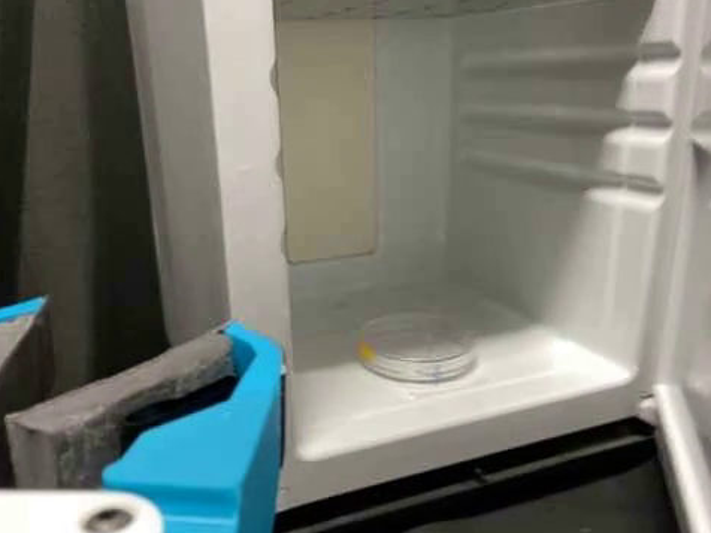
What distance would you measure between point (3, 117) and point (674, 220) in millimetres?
433

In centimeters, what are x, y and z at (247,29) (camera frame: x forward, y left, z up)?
(25.9, 4.2, 9.1)

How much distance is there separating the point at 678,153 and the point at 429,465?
202 millimetres

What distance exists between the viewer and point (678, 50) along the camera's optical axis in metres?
0.34

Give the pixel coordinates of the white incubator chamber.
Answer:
(556, 244)

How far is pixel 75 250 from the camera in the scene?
0.49 meters

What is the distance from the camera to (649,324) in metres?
0.38

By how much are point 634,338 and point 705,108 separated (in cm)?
12.3

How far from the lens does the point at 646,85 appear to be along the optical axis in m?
0.34

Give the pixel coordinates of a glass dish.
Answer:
(420, 350)

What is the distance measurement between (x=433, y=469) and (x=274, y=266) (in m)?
0.14

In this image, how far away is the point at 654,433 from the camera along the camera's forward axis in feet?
1.31

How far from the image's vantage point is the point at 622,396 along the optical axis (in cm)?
38.4

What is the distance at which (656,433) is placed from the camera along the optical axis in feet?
1.30

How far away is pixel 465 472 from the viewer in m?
0.36

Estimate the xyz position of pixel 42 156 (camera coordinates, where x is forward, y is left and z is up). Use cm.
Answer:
(47.0, 22.3, 7.9)
